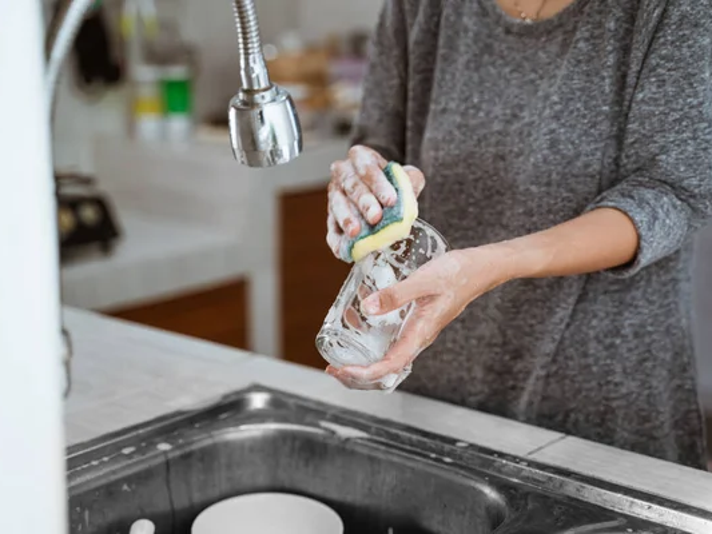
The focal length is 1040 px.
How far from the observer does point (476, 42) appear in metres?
1.27

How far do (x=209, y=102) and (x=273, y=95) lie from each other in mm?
2791

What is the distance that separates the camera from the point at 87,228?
100 inches

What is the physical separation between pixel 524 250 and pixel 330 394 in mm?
357

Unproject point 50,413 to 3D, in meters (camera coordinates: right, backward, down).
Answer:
(-0.13, -0.45, 0.06)

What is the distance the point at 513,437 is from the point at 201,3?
8.77 feet

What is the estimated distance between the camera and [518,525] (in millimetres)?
896

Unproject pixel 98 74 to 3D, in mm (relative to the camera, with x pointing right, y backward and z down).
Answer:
(-781, -3146, -585)

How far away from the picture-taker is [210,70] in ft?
11.6

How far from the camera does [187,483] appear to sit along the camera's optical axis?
1102 millimetres

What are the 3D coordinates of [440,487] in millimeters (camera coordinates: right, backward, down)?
(83, -1017, 217)

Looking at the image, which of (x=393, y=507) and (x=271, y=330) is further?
(x=271, y=330)

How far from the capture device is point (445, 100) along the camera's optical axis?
1.29m

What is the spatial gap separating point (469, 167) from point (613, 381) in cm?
31

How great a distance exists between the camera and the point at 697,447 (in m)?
1.29

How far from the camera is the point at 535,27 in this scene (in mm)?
1216

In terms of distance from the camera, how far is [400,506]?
1.06m

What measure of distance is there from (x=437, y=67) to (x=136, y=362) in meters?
0.54

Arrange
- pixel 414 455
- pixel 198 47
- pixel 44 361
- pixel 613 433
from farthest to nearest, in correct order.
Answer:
pixel 198 47
pixel 613 433
pixel 414 455
pixel 44 361

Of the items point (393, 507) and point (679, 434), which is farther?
point (679, 434)

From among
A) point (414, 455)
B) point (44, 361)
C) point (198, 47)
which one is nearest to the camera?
point (44, 361)

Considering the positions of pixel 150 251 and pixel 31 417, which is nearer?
pixel 31 417

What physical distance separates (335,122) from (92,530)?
2347mm
